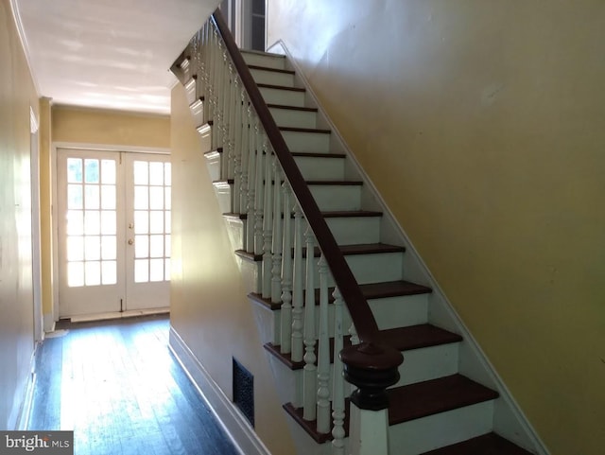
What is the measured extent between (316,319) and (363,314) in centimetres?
62

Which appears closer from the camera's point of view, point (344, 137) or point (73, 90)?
point (344, 137)

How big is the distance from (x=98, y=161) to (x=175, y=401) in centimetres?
346

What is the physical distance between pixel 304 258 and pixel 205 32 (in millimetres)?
1898

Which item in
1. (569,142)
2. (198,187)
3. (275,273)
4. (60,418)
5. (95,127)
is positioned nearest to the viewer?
(569,142)

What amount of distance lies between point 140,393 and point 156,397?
15cm

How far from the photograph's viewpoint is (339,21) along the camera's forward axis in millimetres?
3141

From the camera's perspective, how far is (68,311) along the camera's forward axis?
5.32 metres

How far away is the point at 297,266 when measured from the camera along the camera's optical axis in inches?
70.3

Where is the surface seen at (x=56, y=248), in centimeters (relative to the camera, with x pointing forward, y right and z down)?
(519, -292, 25)

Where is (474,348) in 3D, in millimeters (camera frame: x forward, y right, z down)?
(2084, 818, 577)

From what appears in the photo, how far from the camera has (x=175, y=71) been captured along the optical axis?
11.9 ft

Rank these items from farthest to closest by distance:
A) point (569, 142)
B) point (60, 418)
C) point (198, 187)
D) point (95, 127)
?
point (95, 127) → point (198, 187) → point (60, 418) → point (569, 142)

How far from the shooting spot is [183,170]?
382cm

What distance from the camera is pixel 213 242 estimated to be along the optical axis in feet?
9.87

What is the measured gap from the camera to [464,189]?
6.97ft

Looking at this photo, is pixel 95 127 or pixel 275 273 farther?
pixel 95 127

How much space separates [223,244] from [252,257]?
673 millimetres

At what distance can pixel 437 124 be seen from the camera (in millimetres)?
2293

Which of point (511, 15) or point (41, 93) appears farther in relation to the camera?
point (41, 93)

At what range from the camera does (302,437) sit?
69.3 inches

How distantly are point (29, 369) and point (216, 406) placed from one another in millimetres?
1497

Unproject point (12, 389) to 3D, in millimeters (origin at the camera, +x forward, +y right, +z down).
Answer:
(2285, -1514, 845)
